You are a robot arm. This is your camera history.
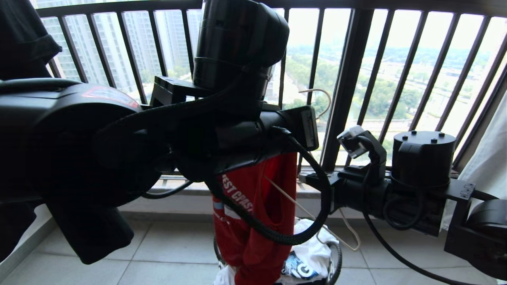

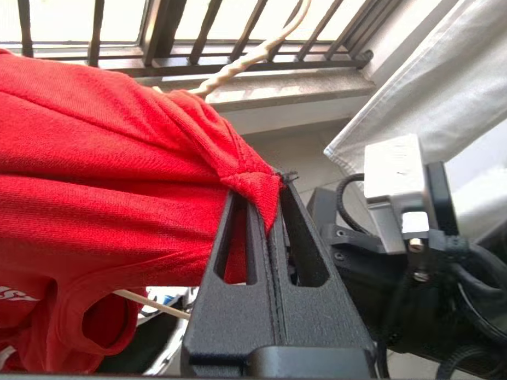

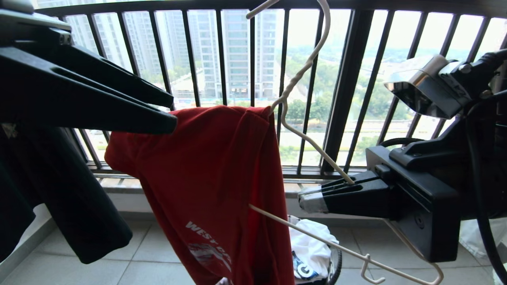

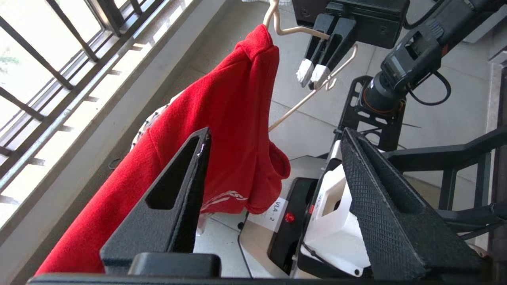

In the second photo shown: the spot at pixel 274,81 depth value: 113 cm
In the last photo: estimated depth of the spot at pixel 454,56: 139 cm
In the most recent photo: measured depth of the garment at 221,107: 18 cm
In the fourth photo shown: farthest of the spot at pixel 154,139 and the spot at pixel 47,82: the spot at pixel 47,82
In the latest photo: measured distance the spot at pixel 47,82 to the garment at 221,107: 97 cm
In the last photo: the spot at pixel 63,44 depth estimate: 86 cm
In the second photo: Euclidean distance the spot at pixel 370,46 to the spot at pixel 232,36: 58 cm
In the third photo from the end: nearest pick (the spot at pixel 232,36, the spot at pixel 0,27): the spot at pixel 0,27
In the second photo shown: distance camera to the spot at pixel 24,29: 64 cm
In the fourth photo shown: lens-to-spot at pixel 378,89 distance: 62 cm
